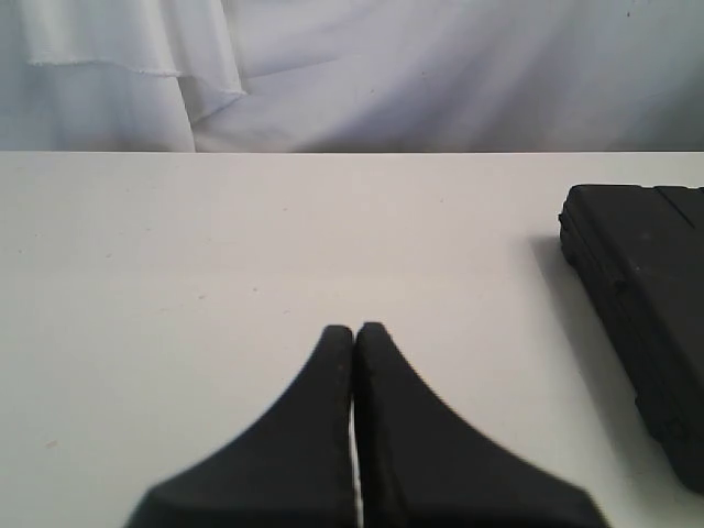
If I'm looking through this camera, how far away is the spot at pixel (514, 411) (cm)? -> About 34.0cm from the camera.
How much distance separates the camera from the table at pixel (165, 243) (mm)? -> Close to 515mm.
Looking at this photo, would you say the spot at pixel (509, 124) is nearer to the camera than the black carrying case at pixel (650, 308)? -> no
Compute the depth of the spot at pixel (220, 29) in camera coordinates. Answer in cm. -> About 81.0cm.
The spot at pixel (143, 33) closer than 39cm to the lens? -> no
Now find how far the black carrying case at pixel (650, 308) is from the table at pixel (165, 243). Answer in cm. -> Looks like 40.3cm.
